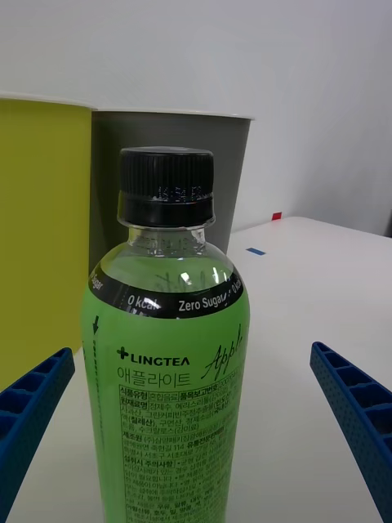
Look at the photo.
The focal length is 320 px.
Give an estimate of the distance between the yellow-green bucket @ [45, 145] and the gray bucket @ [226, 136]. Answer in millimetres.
187

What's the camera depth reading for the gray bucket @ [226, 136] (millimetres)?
336

